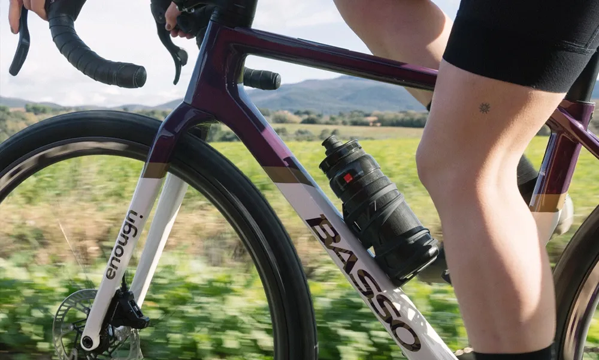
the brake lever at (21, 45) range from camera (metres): 1.3
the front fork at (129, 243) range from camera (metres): 1.3
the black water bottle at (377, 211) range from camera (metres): 1.2
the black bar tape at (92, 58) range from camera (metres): 1.3
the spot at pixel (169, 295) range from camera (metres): 1.7
